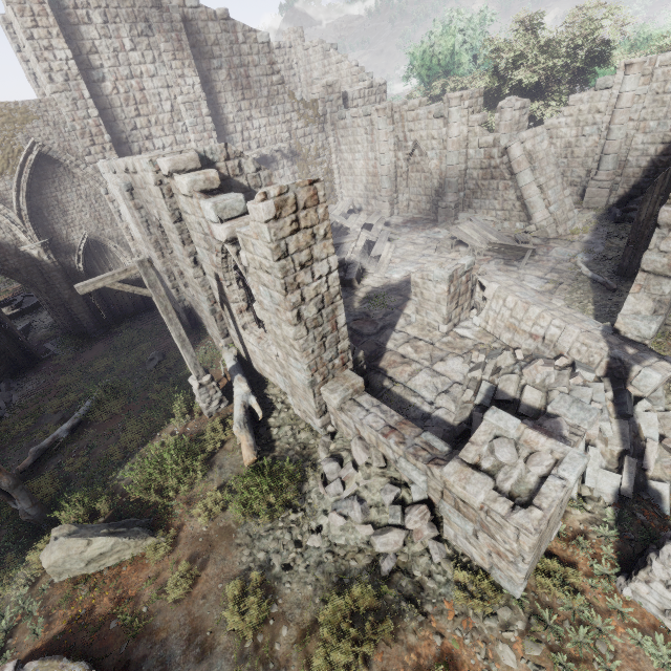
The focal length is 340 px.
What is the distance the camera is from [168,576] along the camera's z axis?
629cm

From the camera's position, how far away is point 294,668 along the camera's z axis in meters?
4.82

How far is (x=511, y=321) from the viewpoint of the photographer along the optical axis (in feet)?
30.4

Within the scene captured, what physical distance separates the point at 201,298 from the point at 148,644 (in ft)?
27.7

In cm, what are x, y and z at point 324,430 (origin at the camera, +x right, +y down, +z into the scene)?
(-27, 234, 829)

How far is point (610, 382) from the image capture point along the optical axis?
7.38 m

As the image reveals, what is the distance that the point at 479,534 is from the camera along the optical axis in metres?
4.95

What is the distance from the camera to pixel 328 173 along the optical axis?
23.9 m

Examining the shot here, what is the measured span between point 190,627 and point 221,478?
280 centimetres

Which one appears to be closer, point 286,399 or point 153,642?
point 153,642

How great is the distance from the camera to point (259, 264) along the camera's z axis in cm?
636

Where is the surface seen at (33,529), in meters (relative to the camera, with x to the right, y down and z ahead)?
(-7.08, 4.55, 7.86)

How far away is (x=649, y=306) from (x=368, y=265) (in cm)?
973

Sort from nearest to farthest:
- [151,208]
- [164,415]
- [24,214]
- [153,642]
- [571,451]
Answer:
1. [571,451]
2. [153,642]
3. [164,415]
4. [151,208]
5. [24,214]

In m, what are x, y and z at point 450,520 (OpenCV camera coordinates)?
(1.86, 3.01, 5.45)

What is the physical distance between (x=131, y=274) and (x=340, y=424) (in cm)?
585

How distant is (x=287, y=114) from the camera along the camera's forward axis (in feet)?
67.6

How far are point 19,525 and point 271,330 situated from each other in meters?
7.75

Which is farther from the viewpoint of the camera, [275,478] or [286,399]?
[286,399]

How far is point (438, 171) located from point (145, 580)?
2039 cm

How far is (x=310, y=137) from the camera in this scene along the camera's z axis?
72.5 ft

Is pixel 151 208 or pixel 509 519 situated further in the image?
pixel 151 208

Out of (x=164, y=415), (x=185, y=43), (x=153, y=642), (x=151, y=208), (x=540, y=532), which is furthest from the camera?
(x=185, y=43)
